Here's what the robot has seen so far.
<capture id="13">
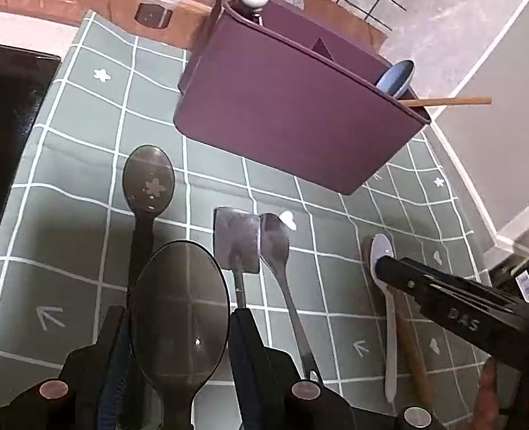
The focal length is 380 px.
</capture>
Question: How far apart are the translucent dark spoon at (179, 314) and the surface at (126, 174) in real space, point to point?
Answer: Approx. 0.139 m.

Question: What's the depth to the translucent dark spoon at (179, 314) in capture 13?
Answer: Approx. 0.112 m.

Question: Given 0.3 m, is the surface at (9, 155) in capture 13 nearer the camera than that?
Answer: Yes.

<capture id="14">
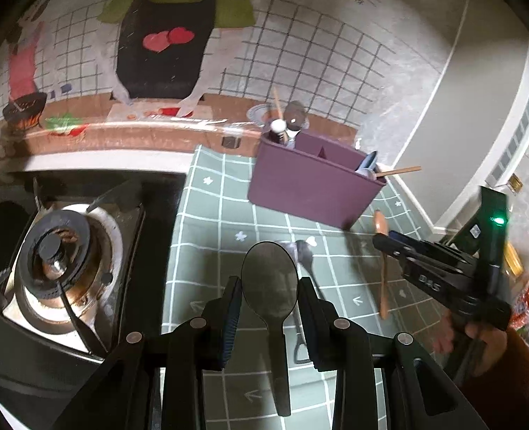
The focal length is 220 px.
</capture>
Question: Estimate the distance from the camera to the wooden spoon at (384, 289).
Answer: Approx. 0.261 m.

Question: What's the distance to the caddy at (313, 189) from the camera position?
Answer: Approx. 0.292 m.

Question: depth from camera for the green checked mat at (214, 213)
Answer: Approx. 0.291 m.

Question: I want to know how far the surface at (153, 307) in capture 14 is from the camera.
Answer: Approx. 0.180 m.

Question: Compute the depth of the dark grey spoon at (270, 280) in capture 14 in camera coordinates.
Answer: Approx. 0.121 m.

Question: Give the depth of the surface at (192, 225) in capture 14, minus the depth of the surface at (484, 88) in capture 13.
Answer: -0.162 m.

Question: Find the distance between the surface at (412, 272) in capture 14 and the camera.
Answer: Approx. 0.149 m.

